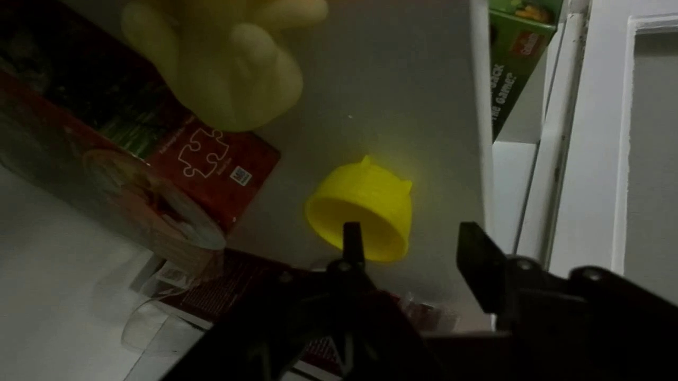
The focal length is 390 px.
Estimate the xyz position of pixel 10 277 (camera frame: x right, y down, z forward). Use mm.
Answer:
(-306, 78, 359)

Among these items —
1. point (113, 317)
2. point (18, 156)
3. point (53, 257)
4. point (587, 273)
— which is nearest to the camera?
point (587, 273)

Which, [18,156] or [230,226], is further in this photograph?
[18,156]

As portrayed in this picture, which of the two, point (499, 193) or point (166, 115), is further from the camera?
point (499, 193)

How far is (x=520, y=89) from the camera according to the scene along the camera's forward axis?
31.0 cm

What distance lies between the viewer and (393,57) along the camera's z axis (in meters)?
0.15

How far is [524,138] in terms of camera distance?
0.49m

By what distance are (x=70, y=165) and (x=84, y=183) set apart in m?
0.02

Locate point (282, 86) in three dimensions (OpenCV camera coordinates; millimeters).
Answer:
(-21, -37, 135)

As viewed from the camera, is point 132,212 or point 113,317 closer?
point 132,212

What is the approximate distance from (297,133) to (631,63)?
0.52 m

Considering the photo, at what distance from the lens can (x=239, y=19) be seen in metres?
0.12

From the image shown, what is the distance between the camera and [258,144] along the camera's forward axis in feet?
0.75

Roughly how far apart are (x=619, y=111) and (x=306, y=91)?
0.43 m

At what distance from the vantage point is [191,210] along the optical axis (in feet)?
0.72

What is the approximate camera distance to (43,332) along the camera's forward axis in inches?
15.19

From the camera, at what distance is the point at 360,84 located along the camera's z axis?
6.49 inches

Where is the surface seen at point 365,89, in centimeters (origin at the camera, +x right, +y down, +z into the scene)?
(1.0, -4.4, 16.6)

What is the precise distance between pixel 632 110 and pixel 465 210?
428mm

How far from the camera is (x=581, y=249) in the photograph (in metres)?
0.36

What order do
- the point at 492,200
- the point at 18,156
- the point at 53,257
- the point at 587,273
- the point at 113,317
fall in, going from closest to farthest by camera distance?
the point at 587,273, the point at 492,200, the point at 18,156, the point at 53,257, the point at 113,317

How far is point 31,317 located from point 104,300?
6.5cm

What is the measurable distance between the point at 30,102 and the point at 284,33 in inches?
6.16
